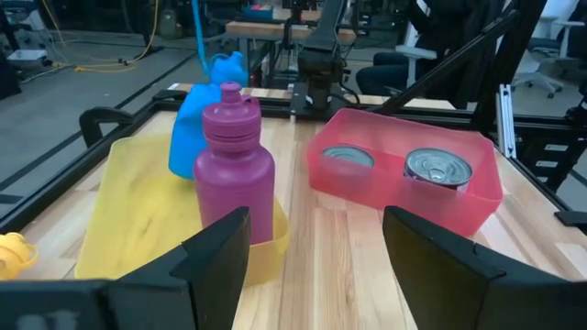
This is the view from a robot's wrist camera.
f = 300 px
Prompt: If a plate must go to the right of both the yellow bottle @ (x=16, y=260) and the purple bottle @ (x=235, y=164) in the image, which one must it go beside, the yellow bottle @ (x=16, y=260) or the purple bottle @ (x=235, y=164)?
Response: The purple bottle

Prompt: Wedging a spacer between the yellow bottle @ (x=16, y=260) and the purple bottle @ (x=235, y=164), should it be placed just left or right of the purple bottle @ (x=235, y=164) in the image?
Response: Left

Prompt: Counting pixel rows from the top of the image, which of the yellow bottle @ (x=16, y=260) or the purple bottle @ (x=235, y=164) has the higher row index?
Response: The yellow bottle

